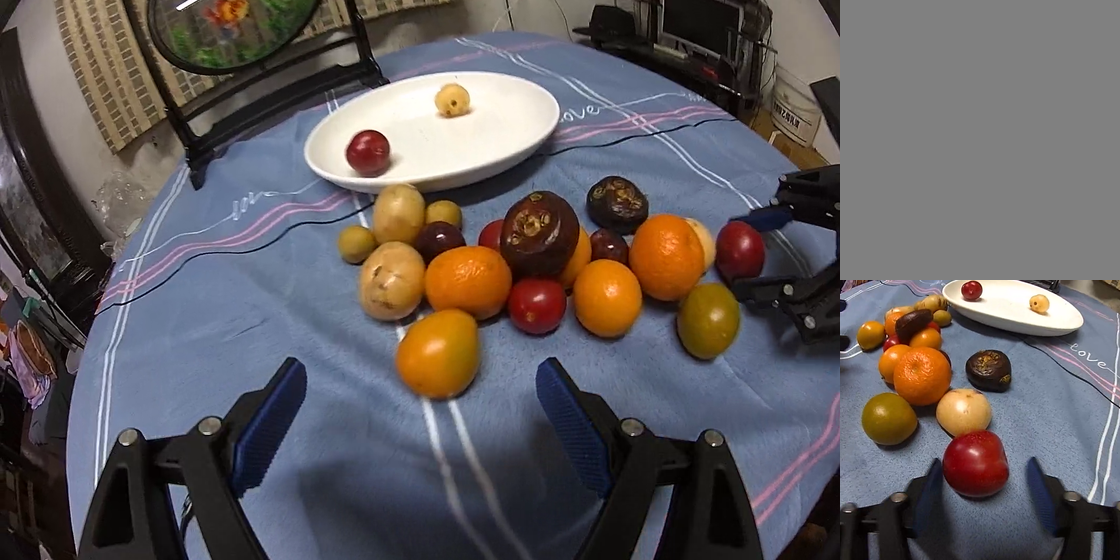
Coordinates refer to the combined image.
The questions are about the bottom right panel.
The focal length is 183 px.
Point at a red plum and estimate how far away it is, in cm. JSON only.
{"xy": [975, 463], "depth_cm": 9.5}
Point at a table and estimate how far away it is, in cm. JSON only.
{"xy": [1047, 429], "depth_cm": 15.1}
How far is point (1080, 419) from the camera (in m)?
0.16
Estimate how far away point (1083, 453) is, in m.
0.14
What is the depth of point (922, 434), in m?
0.13
